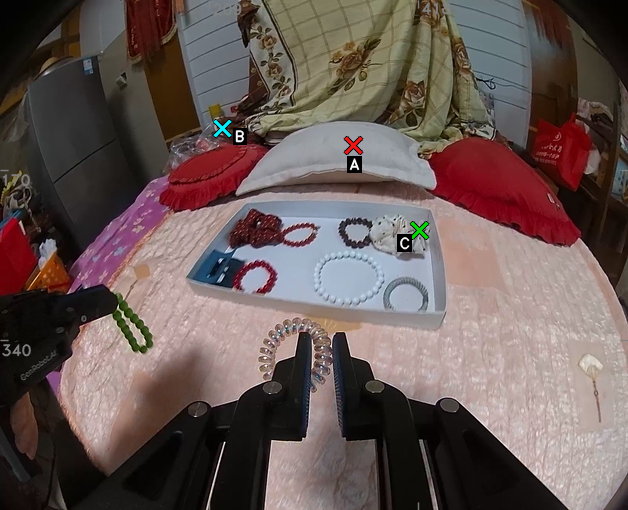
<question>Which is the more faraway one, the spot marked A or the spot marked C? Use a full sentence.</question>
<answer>Of the spot marked A and the spot marked C, the more distant from the viewpoint is the spot marked A.</answer>
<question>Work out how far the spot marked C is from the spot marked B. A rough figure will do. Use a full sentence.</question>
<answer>The distance of the spot marked C from the spot marked B is about 980 mm.</answer>
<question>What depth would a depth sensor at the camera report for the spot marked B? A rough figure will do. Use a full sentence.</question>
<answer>The camera is separated from the spot marked B by 854 mm.</answer>
